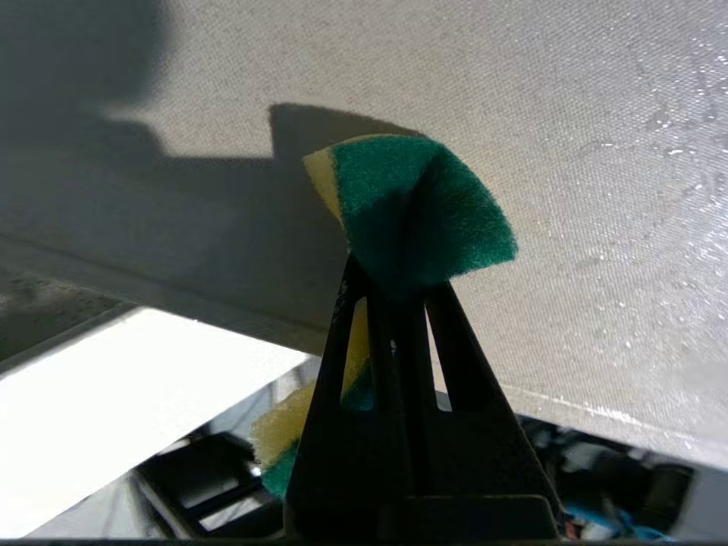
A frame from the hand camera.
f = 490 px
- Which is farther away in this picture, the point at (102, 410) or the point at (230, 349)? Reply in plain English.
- In terms of distance to the camera, between the point at (102, 410) and the point at (230, 349) the larger belongs to the point at (230, 349).
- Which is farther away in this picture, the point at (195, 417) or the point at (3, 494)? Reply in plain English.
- In terms of distance to the camera, between the point at (195, 417) and the point at (3, 494) the larger belongs to the point at (195, 417).
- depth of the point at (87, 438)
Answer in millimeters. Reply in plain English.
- The point at (87, 438) appears at a camera distance of 270 millimetres.
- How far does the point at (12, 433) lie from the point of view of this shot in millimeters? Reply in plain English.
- Seen from the camera, the point at (12, 433) lies at a depth of 245 millimetres.
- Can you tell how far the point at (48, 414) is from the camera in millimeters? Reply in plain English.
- As far as I can tell, the point at (48, 414) is 254 millimetres from the camera.
